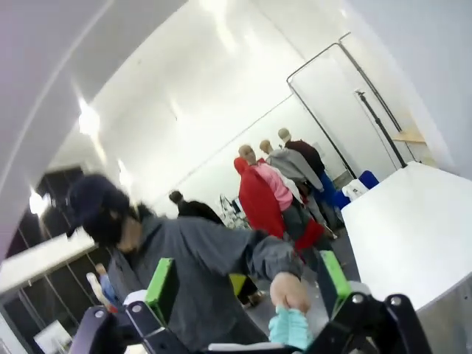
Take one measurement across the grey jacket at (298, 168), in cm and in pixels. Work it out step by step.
True span ≈ 75.6 cm
Opposite edges: (273, 150), (322, 186)
Span in pixels = √((322 - 273)² + (186 - 150)²) = 61 px
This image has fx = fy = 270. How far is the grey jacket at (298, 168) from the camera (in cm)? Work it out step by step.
Depth = focal length × true span / span in pixels = 270 × 75.6 / 61 = 334.6 cm
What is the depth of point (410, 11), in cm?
83.9
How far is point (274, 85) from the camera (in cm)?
497.1
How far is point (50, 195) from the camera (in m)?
6.215
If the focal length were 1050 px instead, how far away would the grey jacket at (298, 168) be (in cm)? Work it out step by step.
Depth = focal length × true span / span in pixels = 1050 × 75.6 / 61 = 1301.3 cm
